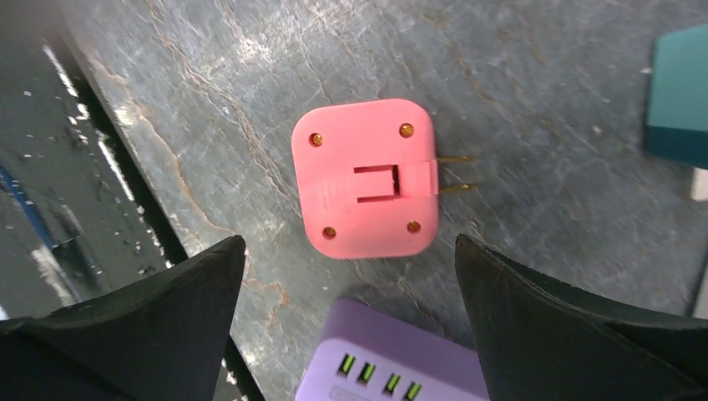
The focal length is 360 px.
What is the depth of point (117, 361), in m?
0.070
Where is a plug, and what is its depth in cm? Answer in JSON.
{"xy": [381, 361], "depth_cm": 15.5}
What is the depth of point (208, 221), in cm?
17.9
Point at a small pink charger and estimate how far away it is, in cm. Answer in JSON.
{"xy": [365, 160], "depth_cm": 14.3}
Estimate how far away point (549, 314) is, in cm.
7.8
